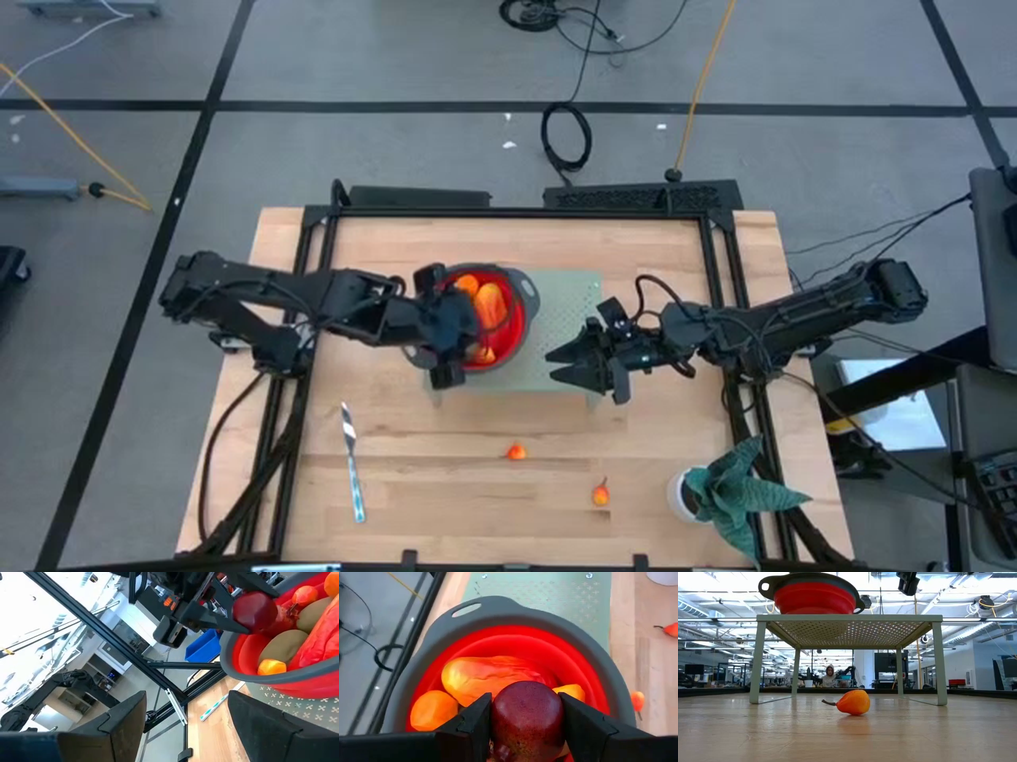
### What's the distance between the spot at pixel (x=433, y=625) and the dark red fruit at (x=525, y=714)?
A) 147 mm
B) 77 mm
A

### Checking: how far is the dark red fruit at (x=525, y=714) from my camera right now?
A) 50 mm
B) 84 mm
B

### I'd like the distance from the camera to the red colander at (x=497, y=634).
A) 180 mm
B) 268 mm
A

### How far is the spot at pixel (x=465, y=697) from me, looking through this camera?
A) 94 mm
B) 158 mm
B

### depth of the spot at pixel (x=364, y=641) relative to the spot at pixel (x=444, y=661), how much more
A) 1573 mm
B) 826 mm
A

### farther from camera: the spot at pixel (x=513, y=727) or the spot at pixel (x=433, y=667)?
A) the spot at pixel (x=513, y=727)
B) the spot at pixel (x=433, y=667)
B

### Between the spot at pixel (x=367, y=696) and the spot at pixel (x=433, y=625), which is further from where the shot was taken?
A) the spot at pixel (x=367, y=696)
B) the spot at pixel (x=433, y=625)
A

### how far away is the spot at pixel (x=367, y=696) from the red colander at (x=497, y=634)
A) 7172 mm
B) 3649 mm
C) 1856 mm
C

